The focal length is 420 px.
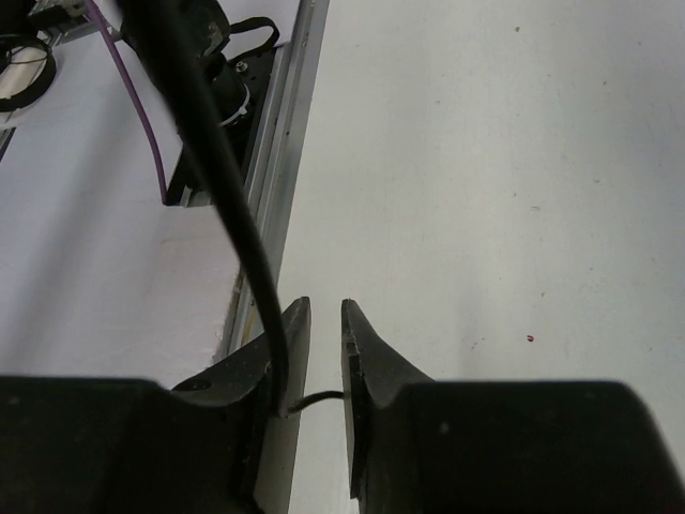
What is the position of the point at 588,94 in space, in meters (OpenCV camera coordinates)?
(0.195, -0.134, 0.329)

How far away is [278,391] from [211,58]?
0.41 metres

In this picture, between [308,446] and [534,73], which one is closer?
[308,446]

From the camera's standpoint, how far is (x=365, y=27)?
473 millimetres

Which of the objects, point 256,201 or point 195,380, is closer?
point 195,380

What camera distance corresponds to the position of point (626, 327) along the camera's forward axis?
247 mm

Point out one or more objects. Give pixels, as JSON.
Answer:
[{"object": "cord", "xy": [230, 205]}]

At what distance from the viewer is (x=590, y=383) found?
3.5 centimetres

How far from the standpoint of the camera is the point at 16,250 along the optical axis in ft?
1.70

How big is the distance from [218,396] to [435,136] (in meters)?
0.34

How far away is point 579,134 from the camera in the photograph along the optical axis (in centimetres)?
31.6

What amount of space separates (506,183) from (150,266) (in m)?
0.34

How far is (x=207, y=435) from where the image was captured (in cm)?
4.7

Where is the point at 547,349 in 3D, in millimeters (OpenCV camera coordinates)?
(126, 53, 256)

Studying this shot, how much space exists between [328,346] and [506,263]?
0.459 ft

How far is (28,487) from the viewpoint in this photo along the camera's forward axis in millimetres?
29

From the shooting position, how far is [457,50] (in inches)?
15.89

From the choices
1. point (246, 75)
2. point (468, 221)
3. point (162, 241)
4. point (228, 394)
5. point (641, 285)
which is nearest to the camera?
point (228, 394)
